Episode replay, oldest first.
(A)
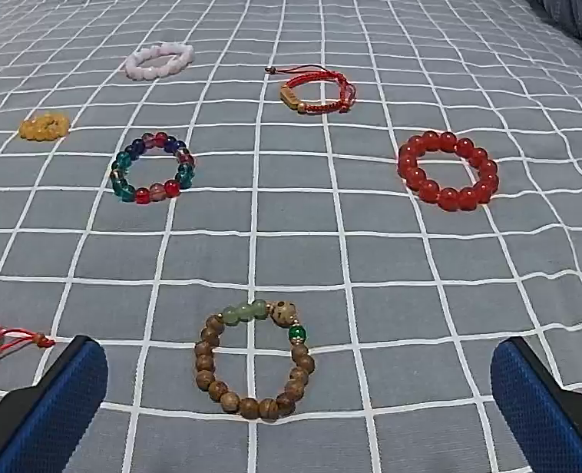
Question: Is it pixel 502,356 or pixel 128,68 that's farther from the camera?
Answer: Pixel 128,68

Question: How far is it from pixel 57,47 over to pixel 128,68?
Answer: About 14.9 cm

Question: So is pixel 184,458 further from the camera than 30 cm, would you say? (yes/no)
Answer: No

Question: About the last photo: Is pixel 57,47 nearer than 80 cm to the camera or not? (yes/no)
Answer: Yes

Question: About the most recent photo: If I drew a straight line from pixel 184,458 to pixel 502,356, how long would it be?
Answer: About 12.8 cm

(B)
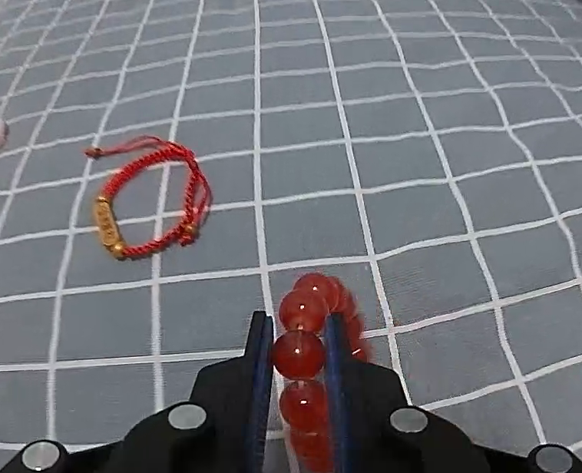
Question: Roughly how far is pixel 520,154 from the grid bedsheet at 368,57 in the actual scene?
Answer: About 12.6 cm

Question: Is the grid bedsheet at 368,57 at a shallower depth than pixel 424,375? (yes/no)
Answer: No

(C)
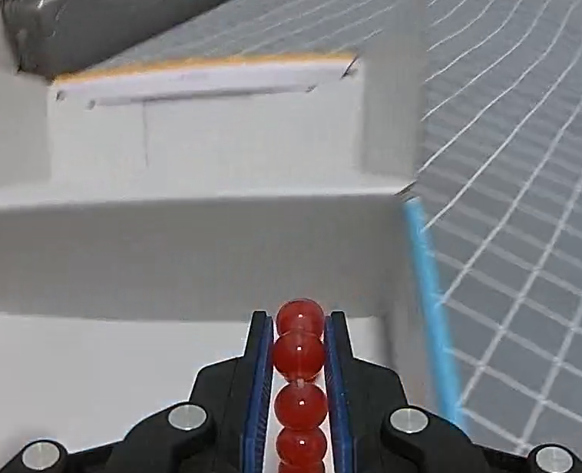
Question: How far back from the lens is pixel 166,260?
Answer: About 28.2 cm

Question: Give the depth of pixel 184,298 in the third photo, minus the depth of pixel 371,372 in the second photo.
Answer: 21.5 cm

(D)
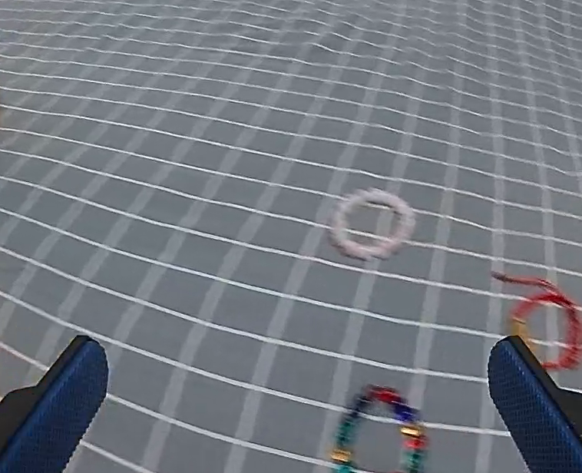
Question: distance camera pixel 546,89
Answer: About 54.4 cm

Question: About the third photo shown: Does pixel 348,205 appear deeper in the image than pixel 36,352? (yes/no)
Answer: No

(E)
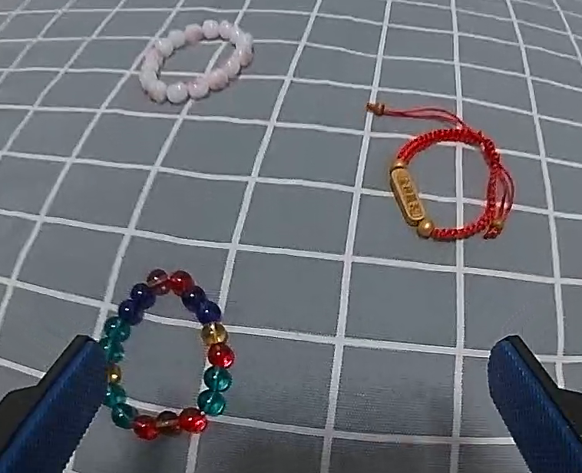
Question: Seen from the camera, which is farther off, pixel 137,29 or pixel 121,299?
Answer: Pixel 137,29

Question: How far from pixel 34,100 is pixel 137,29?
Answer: About 8.8 cm

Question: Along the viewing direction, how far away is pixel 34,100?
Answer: About 25.7 cm

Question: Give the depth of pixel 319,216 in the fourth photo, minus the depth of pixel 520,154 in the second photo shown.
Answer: 15.0 cm

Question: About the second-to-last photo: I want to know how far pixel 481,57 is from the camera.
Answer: About 58.9 cm

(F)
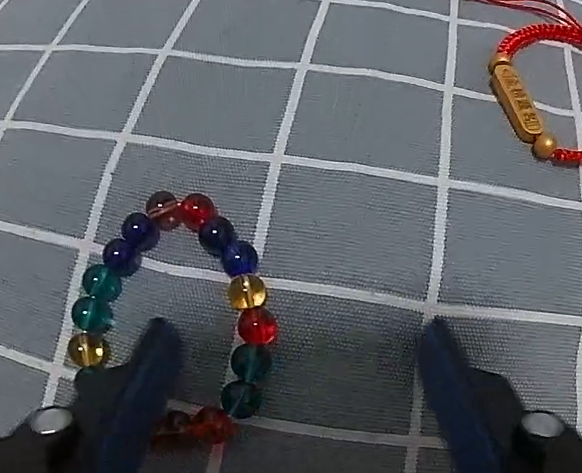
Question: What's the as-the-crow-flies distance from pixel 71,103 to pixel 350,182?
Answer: About 9.9 cm

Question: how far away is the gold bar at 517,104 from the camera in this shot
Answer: About 13.7 cm

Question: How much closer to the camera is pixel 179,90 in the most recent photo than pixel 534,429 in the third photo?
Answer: 11.2 cm

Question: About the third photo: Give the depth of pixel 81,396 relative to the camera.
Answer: About 29.5 cm

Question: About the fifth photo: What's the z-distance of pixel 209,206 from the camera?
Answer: About 21.6 cm

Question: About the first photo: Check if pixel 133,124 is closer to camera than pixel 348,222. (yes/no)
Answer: No

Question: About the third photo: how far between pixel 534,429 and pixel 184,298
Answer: About 24.8 cm

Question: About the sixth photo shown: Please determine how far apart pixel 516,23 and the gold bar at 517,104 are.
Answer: About 5.0 cm

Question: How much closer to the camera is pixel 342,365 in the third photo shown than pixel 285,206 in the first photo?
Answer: 18.0 cm

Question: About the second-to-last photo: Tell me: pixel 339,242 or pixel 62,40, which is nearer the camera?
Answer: Pixel 339,242

